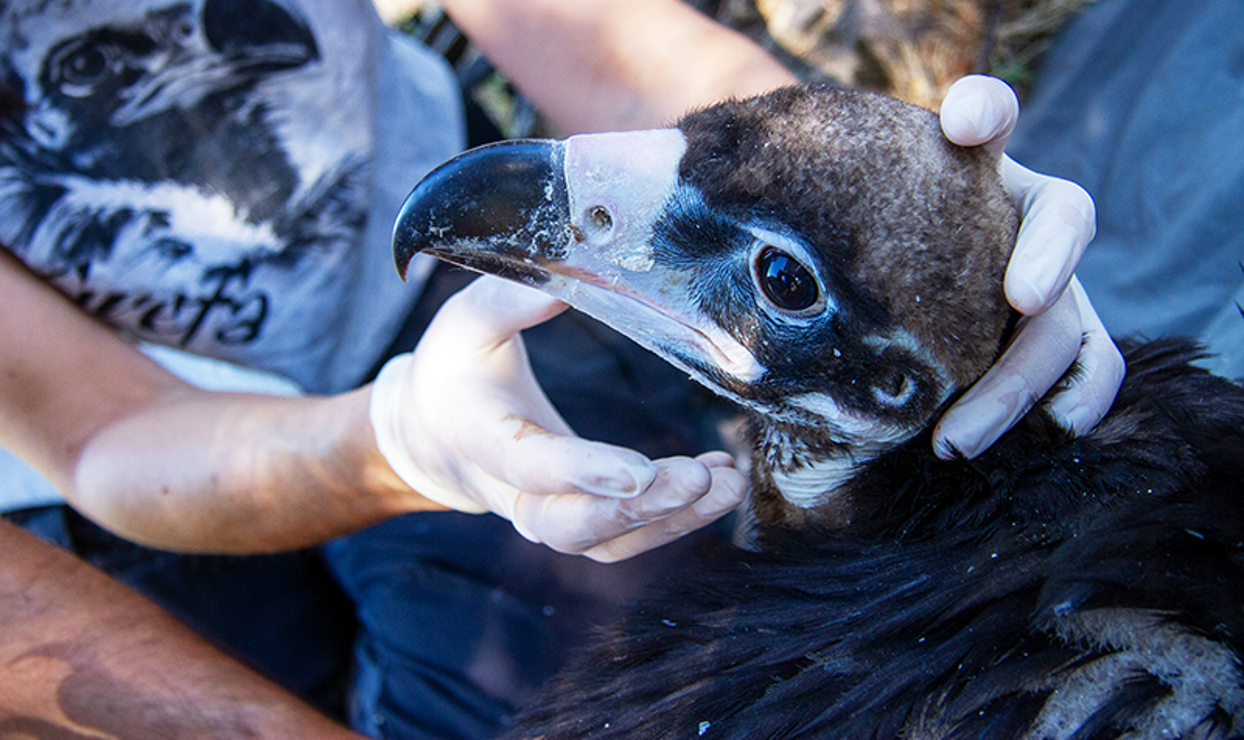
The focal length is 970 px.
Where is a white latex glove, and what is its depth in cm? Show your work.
Position in the image: (1033, 291)
Edges: (1005, 83), (1067, 428)
Span in pixels = sqrt((1067 - 1005)**2 + (428 - 83)**2) = 351 px
Actual span ~ 9.5 cm
Distance from the camera = focal length * actual span / span in pixels = 970 * 9.5 / 351 = 26.3 cm
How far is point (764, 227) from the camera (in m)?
0.252
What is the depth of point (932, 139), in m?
0.254
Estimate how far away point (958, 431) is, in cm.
26.0
